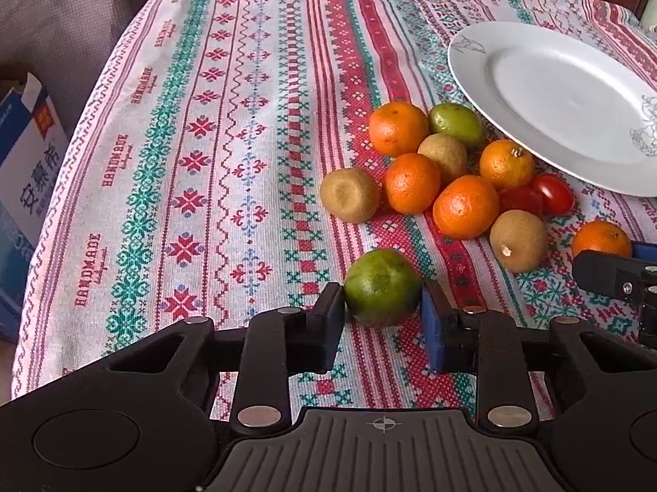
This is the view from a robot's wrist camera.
Camera distance of the green fruit at (383, 288) in inches?
Roughly 5.6 inches.
Of the white plate and the orange at (465, 208), which has the smaller depth?
I'd say the orange.
Width of the green fruit at (383, 288) greater than 0.4 inches? (yes/no)
Yes.
From this photo, how wide is the orange at (465, 208) in inches?
Something like 1.2 inches.
Need depth of the patterned cloth at (243, 87) from the camera. In inches, please.
Roughly 10.4 inches.
Using depth, how far is the orange at (465, 208) from the patterned cloth at (243, 87) in inches?
6.6 inches or so.
